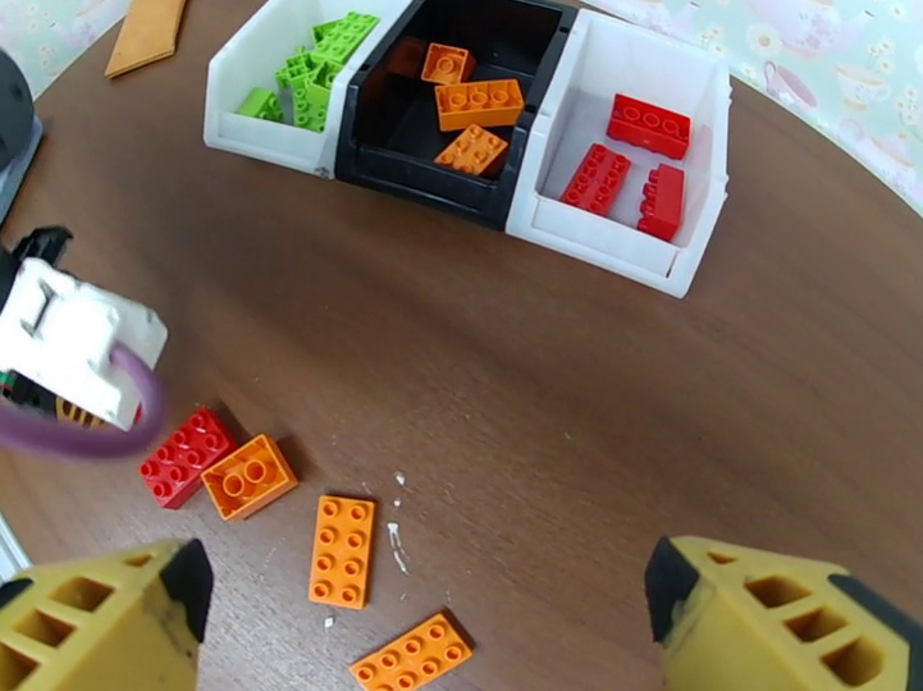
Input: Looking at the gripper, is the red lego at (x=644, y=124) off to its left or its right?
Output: right
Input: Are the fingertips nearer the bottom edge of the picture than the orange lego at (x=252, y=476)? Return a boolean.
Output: true
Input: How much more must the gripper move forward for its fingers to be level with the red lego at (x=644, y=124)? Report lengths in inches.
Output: 13.0 in
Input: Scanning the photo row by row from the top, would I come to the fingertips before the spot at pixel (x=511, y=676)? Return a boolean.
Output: true
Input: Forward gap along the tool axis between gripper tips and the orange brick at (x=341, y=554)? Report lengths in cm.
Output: 12.1 cm
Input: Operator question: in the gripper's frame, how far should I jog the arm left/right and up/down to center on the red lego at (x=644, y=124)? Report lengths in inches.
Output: right 5.9 in / up 1.6 in
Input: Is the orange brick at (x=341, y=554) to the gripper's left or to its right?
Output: left
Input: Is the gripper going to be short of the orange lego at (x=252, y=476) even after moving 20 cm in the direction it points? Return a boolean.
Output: false
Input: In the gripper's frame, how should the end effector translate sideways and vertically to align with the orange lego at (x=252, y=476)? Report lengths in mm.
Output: left 110 mm / down 130 mm
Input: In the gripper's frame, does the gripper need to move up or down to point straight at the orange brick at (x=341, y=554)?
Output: down
